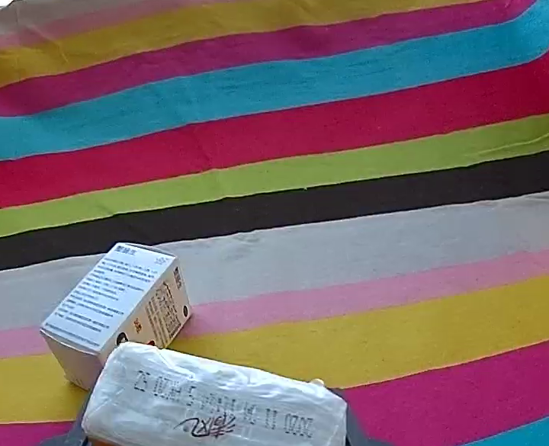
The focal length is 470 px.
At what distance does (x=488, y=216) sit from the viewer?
31.2cm

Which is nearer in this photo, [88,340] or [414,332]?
[88,340]

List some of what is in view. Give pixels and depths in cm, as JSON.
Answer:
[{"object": "striped cloth", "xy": [299, 220], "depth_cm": 31.7}, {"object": "white-and-orange wrapped pack", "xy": [218, 436], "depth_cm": 8.2}]

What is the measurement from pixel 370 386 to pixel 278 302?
73mm

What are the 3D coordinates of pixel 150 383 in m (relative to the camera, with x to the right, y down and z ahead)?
(-0.025, 0.032, 0.089)

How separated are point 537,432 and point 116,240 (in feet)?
0.923

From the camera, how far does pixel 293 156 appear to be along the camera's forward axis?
384mm

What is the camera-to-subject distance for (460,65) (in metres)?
0.434

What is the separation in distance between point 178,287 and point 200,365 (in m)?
0.143

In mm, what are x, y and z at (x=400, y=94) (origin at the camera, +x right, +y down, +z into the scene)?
(121, -122, 426)

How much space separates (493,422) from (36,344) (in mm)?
246

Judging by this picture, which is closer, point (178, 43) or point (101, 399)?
point (101, 399)

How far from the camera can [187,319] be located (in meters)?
0.246

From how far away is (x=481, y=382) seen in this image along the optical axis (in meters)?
0.206

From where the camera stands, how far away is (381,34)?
463mm

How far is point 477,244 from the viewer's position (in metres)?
0.289

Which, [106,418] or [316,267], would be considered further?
[316,267]

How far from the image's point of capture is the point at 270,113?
1.385 ft
